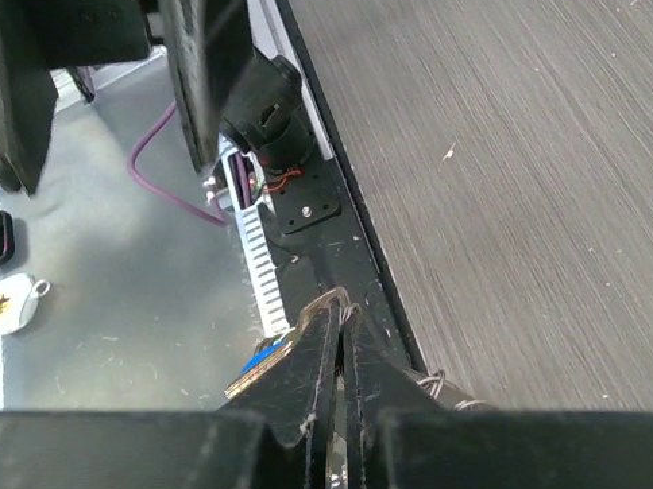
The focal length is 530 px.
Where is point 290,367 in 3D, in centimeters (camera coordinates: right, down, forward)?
(-0.7, 2.3, 10.0)

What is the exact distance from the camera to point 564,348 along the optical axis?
43.2 cm

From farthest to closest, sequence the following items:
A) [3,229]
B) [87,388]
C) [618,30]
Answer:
[3,229] > [87,388] > [618,30]

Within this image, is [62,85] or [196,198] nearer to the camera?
[196,198]

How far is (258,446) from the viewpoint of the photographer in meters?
0.04

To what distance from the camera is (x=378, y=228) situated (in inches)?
21.03

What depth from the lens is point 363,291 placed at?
1.688 ft

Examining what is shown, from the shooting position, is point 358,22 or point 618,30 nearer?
point 618,30

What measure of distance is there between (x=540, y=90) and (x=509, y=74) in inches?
1.52

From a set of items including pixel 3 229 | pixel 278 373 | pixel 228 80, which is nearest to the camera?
pixel 278 373

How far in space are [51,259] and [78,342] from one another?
0.13 m

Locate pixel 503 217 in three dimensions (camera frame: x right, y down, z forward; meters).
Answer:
(0.168, -0.025, 0.493)

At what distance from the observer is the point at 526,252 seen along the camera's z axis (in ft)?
1.55

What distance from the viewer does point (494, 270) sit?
47.8 cm

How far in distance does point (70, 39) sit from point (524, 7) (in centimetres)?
52.1

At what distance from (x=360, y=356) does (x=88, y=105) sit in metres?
0.78

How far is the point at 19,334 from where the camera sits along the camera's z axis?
647 millimetres

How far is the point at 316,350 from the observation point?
4.28 inches

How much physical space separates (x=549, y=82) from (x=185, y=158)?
425mm

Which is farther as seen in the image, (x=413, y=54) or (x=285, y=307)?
(x=413, y=54)

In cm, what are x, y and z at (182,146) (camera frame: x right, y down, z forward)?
(-17.9, -12.3, 67.1)

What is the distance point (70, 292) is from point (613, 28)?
26.34 inches

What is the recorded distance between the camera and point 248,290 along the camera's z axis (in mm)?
558
